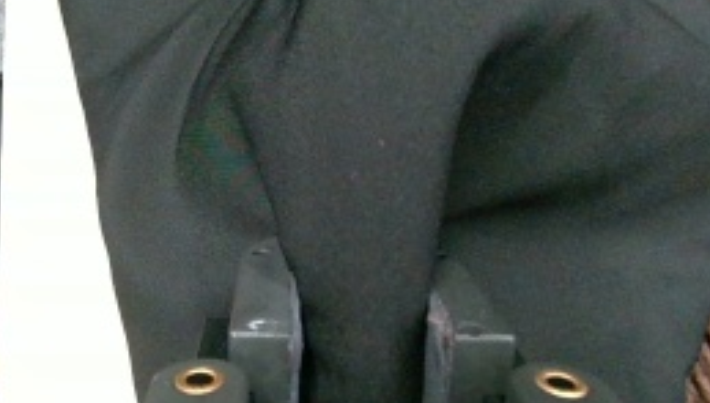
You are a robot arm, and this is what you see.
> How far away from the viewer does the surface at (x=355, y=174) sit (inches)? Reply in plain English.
Along the camera's viewing axis, the surface at (x=355, y=174) is 3.2 inches out.
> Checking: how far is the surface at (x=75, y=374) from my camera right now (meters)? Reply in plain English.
The z-distance from the camera to the surface at (x=75, y=374) is 0.237 meters.
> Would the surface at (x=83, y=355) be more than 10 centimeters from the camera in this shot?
Yes
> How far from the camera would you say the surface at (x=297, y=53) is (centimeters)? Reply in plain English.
The surface at (x=297, y=53) lies at roughly 8.4 centimeters from the camera.
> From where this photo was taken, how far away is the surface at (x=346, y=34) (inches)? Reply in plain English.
The surface at (x=346, y=34) is at a depth of 3.3 inches.
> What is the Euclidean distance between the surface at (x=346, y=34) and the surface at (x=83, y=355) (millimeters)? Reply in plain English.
The Euclidean distance from the surface at (x=346, y=34) to the surface at (x=83, y=355) measures 214 millimeters.
